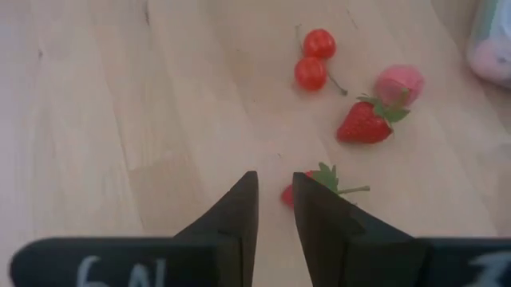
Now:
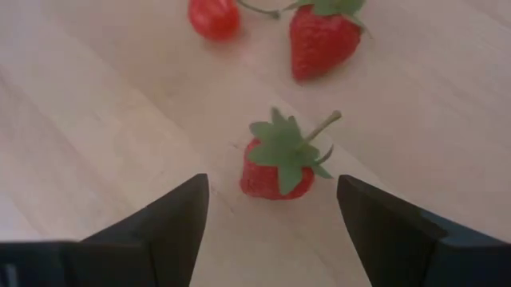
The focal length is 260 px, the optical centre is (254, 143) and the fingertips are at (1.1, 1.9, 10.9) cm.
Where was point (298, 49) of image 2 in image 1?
[350, 122]
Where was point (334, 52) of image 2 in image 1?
[370, 136]
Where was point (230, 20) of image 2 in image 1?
[319, 83]
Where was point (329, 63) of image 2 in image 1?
[363, 140]
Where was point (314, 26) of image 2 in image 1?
[367, 117]
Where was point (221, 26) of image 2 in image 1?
[312, 83]
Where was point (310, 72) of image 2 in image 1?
[349, 138]
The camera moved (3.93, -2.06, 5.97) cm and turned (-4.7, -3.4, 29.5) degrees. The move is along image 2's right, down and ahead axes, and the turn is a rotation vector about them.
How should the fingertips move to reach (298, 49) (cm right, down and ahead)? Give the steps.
Same point in image 1: (350, 122)
Lens distortion: small
Without the rotation = (350, 122) rotated by (4.7, 3.4, -29.5) degrees = (340, 50)
Disparity in x = 340 − 298 = 42 px
Pixels from centre = 340 − 254 = 86 px
Depth = (focal length × move right − pixels from centre × move ahead) ÷ disparity = (260 × 3.93 − 86 × 5.97) ÷ 42 = (1021.8 − 513.42) ÷ 42 = 508.38 ÷ 42 = 12.1 cm
Right of the camera = (x − centre x) × depth ÷ focal length = (298 − 254) × 12.1 ÷ 260 = 2.0 cm
Down from the camera = (y − centre y) × depth ÷ focal length = (49 − 143) × 12.1 ÷ 260 = -4.4 cm
Offset = (right, down, depth) − fingertips = (2.0, -4.4, 12.1) − (1.1, 1.9, 10.9) = (0.9, -6.3, 1.2) cm
Is that point where the fingertips would close? no
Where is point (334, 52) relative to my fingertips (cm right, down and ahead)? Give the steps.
Same point in image 1: (370, 136)
Lens distortion: small
Without the rotation = (370, 136) rotated by (4.7, 3.4, -29.5) degrees = (365, 52)
Disparity in x = 365 − 334 = 31 px
Pixels from centre = 365 − 254 = 111 px
Depth = (focal length × move right − pixels from centre × move ahead) ÷ disparity = (260 × 3.93 − 111 × 5.97) ÷ 31 = (1021.8 − 662.67) ÷ 31 = 359.13 ÷ 31 = 11.6 cm
Right of the camera = (x − centre x) × depth ÷ focal length = (334 − 254) × 11.6 ÷ 260 = 3.6 cm
Down from the camera = (y − centre y) × depth ÷ focal length = (52 − 143) × 11.6 ÷ 260 = -4.1 cm
Offset = (right, down, depth) − fingertips = (3.6, -4.1, 11.6) − (1.1, 1.9, 10.9) = (2.5, -6.0, 0.7) cm
Is that point where the fingertips would close? no
